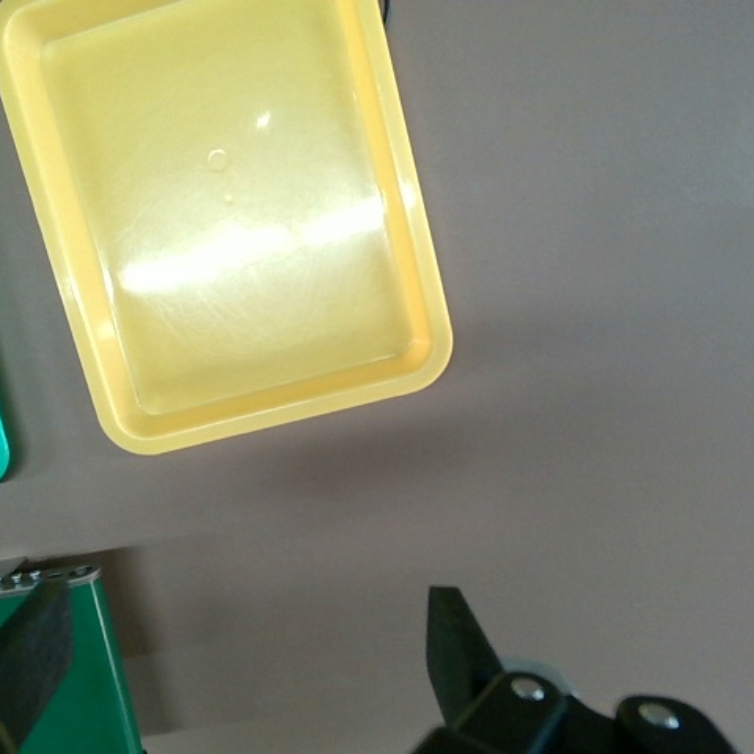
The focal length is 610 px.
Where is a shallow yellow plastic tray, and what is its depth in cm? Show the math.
Pixel: (214, 148)
Endpoints: (44, 234), (411, 152)
Apparent size = sqrt((411 - 44)^2 + (234 - 152)^2) = 376 px
True size: about 26.3 cm
Depth = focal length * true size / apparent size = 610 * 26.3 / 376 = 42.7 cm
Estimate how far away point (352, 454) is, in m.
0.475
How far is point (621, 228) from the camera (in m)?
0.443
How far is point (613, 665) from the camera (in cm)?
49.4
